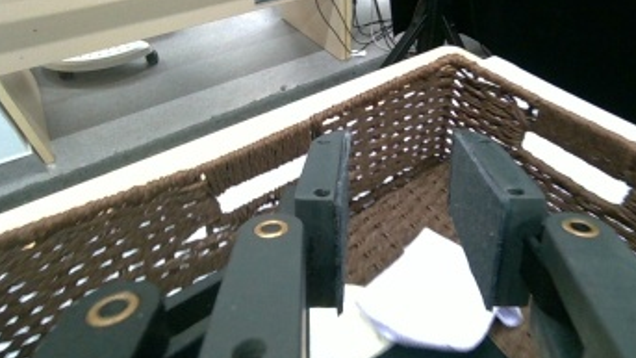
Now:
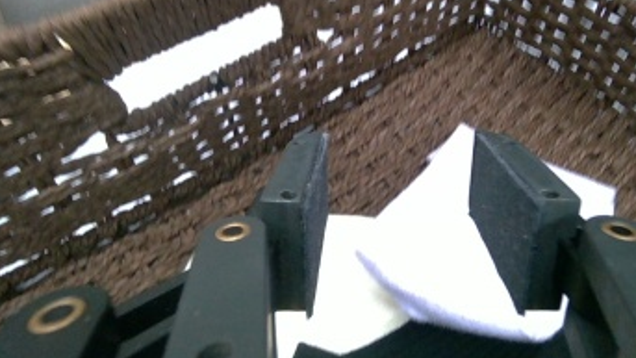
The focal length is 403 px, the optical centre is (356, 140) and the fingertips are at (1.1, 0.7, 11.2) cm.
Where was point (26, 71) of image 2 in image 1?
[183, 191]
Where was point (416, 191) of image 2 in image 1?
[397, 268]
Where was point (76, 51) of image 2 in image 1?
[209, 181]
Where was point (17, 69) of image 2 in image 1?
[180, 190]
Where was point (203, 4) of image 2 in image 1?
[273, 155]
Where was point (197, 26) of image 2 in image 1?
[268, 166]
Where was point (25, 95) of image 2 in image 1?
[177, 204]
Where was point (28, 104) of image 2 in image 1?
[176, 208]
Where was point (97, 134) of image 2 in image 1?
[203, 227]
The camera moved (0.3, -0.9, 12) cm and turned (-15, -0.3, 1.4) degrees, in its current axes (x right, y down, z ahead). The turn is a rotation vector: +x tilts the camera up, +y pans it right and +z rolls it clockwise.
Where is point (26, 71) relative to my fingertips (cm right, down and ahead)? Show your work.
Same point in image 1: (183, 191)
Lens distortion: small
Without the rotation = (183, 191) rotated by (15, 0.3, -1.4) degrees = (186, 89)
Disparity in x = 186 - 26 = 160 px
Pixels from centre = 186 - 356 = -170 px
Depth = (focal length * move right - pixels from centre * move ahead) / disparity = (403 * 0.3 - (-170) * 12) / 160 = (120.9 - (-2040)) / 160 = 2160.9 / 160 = 13.5 cm
Right of the camera = (x - centre x) * depth / focal length = (26 - 356) * 13.5 / 403 = -11.1 cm
Down from the camera = (y - centre y) * depth / focal length = (71 - 140) * 13.5 / 403 = -2.3 cm
From the fingertips = (right, down, depth) - fingertips = (-11.1, -2.3, 13.5) - (1.1, 0.7, 11.2) = (-12.2, -3.0, 2.3) cm
Would closing now pinch that exact spot? no
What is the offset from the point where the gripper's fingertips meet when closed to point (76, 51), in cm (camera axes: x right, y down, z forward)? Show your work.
Same point in image 1: (209, 181)
Lens distortion: small
Without the rotation = (209, 181) rotated by (15, 0.3, -1.4) degrees = (210, 78)
Disparity in x = 210 - 76 = 134 px
Pixels from centre = 210 - 356 = -146 px
Depth = (focal length * move right - pixels from centre * move ahead) / disparity = (403 * 0.3 - (-146) * 12) / 134 = (120.9 - (-1752)) / 134 = 1872.9 / 134 = 14.0 cm
Right of the camera = (x - centre x) * depth / focal length = (76 - 356) * 14.0 / 403 = -9.7 cm
Down from the camera = (y - centre y) * depth / focal length = (51 - 140) * 14.0 / 403 = -3.1 cm
From the fingertips = (right, down, depth) - fingertips = (-9.7, -3.1, 14.0) - (1.1, 0.7, 11.2) = (-10.8, -3.8, 2.8) cm
Would closing now pinch that exact spot? no
